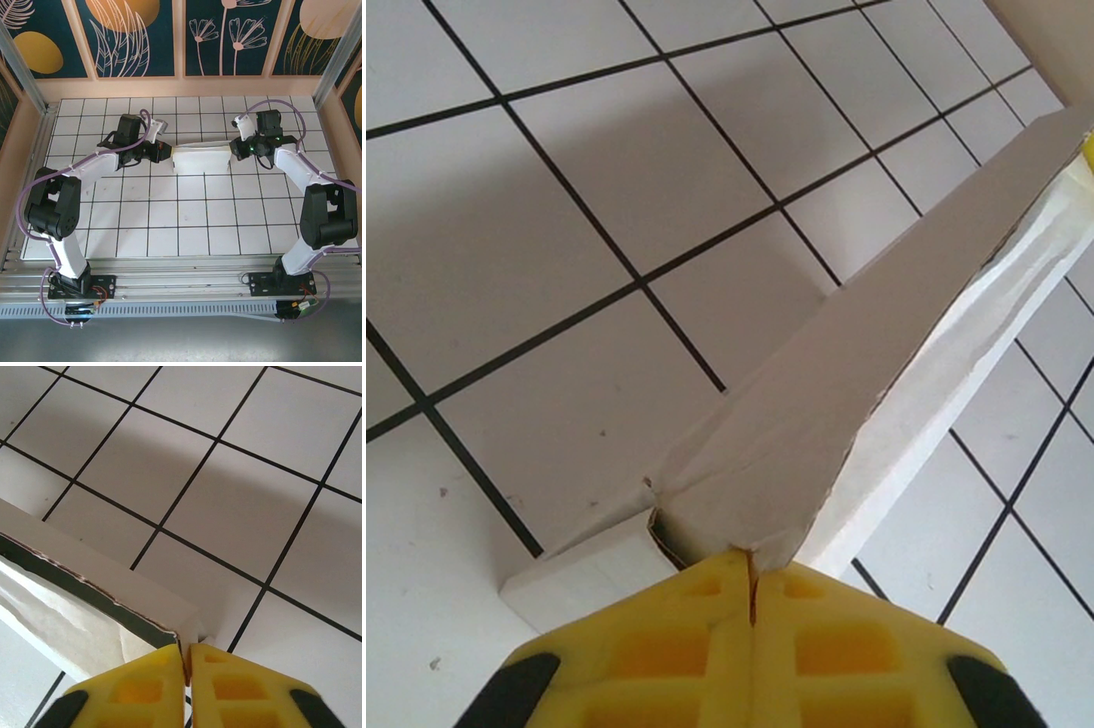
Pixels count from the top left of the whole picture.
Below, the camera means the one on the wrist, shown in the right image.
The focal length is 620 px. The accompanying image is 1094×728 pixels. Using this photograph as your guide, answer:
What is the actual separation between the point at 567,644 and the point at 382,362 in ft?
0.57

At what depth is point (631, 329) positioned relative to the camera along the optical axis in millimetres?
255

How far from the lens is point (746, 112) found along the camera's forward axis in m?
0.34

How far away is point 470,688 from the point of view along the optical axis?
0.18 m

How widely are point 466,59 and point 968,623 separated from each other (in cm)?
33.6

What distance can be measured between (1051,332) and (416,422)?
1.238ft

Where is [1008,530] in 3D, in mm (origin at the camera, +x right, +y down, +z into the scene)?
(145, 86, 316)

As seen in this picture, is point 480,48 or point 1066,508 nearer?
point 480,48

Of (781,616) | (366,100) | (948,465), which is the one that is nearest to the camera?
(781,616)

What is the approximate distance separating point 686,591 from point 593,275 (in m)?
0.20

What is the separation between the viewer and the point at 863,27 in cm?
43.8

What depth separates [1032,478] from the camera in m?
0.34

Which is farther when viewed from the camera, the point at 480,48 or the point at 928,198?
the point at 928,198

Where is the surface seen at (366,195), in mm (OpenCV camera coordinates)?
(-132, -61, 223)

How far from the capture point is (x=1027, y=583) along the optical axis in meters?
0.31

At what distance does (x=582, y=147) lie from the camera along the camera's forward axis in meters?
0.28

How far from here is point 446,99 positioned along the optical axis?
9.97 inches

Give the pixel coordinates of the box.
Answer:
[863,409]
